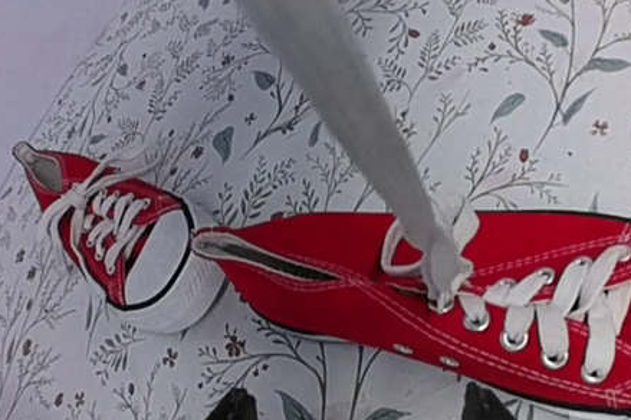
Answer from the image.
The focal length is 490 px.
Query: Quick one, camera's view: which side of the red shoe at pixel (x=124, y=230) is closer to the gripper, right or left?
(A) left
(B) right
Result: (B)
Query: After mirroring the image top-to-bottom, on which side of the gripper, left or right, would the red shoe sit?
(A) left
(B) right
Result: (A)
